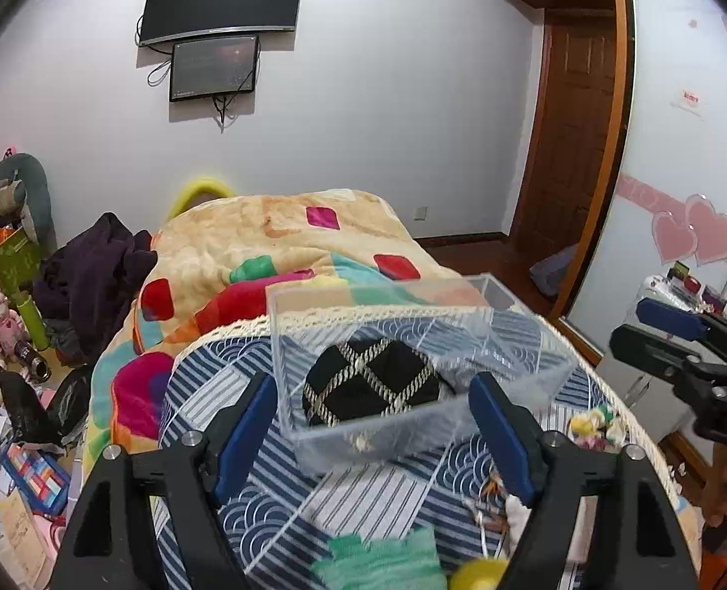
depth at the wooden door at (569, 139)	58.4 inches
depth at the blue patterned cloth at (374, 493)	7.7 inches
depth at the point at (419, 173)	68.0 inches
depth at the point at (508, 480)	2.7 inches
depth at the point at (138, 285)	21.1 inches
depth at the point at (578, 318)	46.8 inches
